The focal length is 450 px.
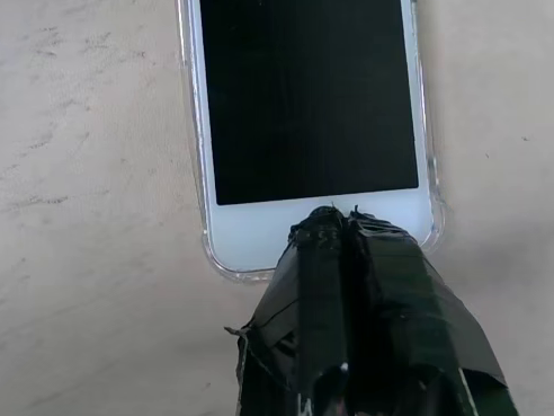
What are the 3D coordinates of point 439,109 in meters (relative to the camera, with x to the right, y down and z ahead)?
(0.042, -0.026, 0.114)

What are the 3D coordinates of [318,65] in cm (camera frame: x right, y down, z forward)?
(1.0, -3.5, 10.9)

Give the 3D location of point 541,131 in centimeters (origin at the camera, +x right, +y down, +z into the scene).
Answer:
(7.1, -2.1, 11.5)

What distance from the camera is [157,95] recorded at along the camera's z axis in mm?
110

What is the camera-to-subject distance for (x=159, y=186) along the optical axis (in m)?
0.110

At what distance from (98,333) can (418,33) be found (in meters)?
0.110

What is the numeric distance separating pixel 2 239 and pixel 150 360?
46 millimetres

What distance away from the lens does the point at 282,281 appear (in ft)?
0.236

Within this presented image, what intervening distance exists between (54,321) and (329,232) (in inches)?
2.90

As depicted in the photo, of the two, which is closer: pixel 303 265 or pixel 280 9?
pixel 303 265

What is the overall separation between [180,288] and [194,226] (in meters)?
0.016

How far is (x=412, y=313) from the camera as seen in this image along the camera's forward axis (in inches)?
2.42

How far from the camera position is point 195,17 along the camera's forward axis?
108 mm

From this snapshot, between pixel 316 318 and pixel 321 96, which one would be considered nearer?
pixel 316 318

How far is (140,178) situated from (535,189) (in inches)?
4.05

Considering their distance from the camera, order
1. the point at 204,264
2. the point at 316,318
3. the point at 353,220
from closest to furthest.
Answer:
the point at 316,318
the point at 353,220
the point at 204,264

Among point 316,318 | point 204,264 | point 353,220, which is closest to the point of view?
point 316,318

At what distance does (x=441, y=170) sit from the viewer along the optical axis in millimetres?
114

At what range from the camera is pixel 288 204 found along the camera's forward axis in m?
0.110

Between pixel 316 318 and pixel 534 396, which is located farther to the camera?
pixel 534 396

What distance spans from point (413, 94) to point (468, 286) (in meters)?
0.053

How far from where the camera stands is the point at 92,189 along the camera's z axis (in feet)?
0.363

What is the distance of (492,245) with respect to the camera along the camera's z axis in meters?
0.116
